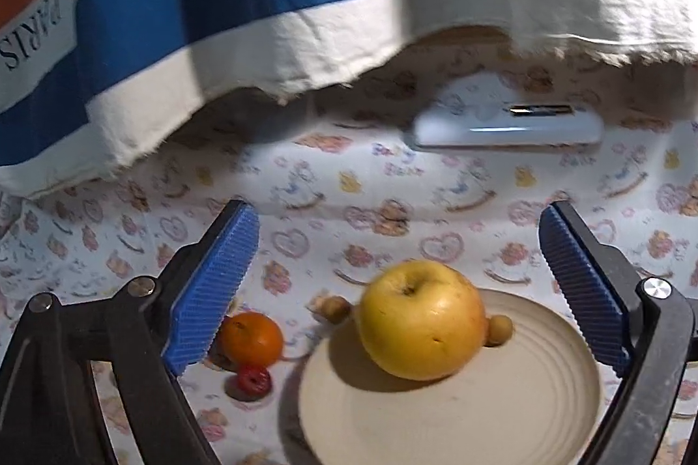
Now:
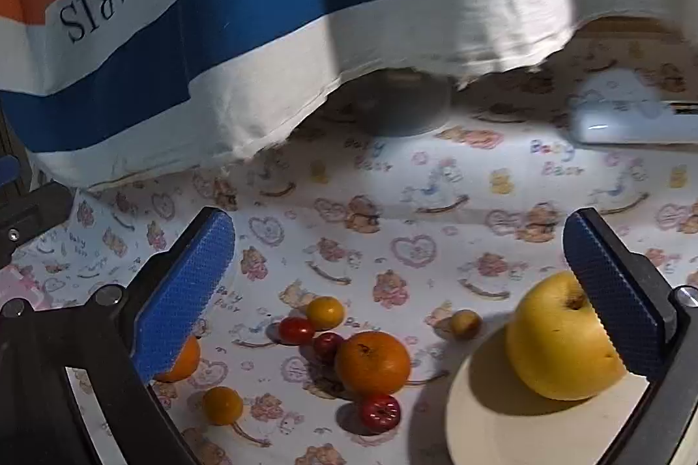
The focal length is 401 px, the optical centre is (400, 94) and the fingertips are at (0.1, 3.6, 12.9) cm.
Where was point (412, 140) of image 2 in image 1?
[273, 147]
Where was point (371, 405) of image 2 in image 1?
[245, 375]
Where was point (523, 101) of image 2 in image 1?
[384, 108]
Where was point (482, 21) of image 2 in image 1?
[292, 48]
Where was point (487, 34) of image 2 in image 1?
[297, 58]
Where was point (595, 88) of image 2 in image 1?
[455, 92]
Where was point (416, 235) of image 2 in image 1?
[289, 229]
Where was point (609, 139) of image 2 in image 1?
[443, 142]
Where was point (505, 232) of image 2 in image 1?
[363, 226]
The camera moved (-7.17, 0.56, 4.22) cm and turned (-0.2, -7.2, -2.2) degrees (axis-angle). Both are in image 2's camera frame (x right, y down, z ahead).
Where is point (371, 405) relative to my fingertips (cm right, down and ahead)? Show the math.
Same point in image 1: (245, 375)
Lens distortion: too large to triangulate
Depth by eye ≈ 18.7 cm
Right of the camera ≈ -1.7 cm
Down from the camera ≈ 18.8 cm
Offset = (right, down, depth) - fingertips = (-1.7, 18.8, 18.7) - (0.1, 3.6, 12.9) = (-1.8, 15.2, 5.8) cm
Between the fingers? no
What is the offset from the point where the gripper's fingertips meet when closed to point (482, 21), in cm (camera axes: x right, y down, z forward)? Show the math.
Same point in image 1: (292, 48)
Lens distortion: small
With the camera's turn undone = (292, 48) rotated by (0.2, 7.2, 2.2) degrees = (346, 45)
Parallax in x = 346 - 482 = -136 px
Pixels from centre = 346 - 400 = -54 px
Depth = (focal length · move right - pixels from centre · move ahead) / parallax = (401 · (-7.17) - (-54) · 4.22) / (-136) = (-2875.17 - (-227.88)) / (-136) = -2647.29 / (-136) = 19.5 cm
Right of the camera ≈ 4.1 cm
Down from the camera ≈ -3.7 cm
Offset = (right, down, depth) - fingertips = (4.1, -3.7, 19.5) - (0.1, 3.6, 12.9) = (4.0, -7.3, 6.6) cm
Between the fingers? no
